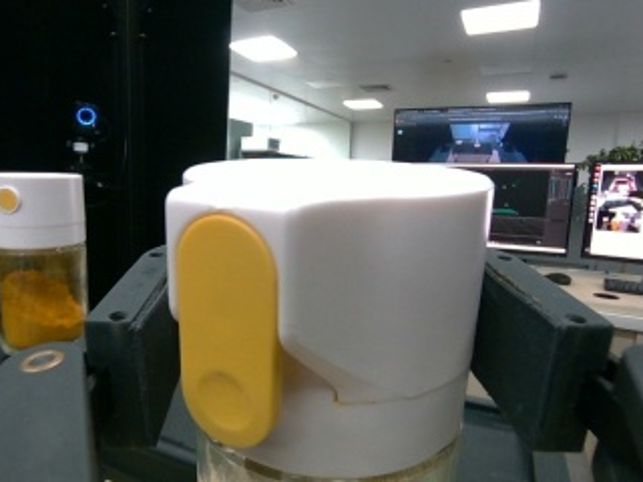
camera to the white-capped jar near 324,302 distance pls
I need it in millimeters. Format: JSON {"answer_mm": 64}
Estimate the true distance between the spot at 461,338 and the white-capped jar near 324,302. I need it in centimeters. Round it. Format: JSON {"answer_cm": 3}
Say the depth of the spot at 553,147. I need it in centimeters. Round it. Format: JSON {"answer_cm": 398}
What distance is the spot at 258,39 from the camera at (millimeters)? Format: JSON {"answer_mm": 4066}
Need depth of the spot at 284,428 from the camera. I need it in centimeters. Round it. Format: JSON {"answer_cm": 7}
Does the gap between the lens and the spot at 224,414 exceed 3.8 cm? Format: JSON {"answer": true}
